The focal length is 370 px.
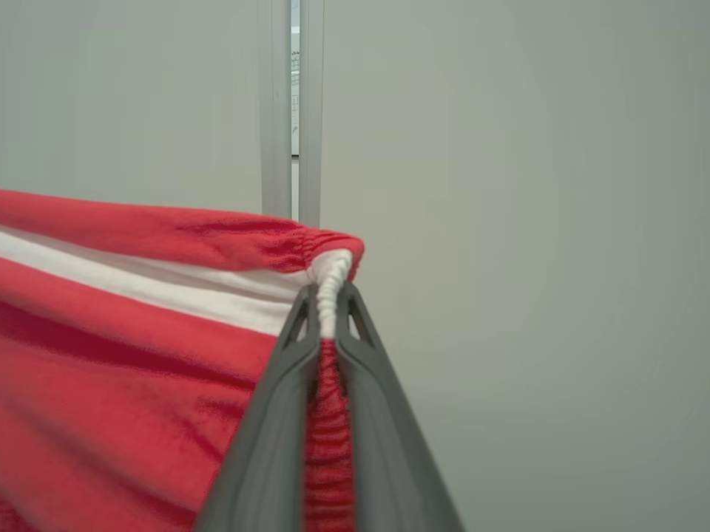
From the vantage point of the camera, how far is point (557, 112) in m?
0.385

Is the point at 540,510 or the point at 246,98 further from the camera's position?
the point at 540,510

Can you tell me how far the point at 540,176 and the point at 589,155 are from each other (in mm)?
50

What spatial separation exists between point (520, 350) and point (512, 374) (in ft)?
0.107

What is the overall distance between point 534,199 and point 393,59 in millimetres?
209

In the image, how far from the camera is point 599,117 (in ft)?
1.255

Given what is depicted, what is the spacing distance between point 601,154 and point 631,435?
335mm

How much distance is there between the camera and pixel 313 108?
0.400 m

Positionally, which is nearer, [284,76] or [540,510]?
[284,76]

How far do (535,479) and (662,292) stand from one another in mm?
277

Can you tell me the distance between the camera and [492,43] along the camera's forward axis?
0.370 metres

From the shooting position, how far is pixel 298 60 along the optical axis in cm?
39.2

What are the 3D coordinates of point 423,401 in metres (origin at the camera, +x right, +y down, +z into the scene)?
(0.089, 0.177, 0.487)

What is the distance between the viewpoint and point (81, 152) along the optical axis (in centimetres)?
43.9

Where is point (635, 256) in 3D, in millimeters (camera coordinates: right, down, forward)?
(297, -10, 413)

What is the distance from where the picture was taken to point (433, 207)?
419 millimetres

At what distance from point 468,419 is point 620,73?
0.417m

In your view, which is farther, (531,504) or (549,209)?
(531,504)

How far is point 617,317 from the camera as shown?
42.9 cm

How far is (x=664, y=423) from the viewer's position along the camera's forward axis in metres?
0.452

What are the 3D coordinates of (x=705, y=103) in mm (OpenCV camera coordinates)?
(339, -157, 372)
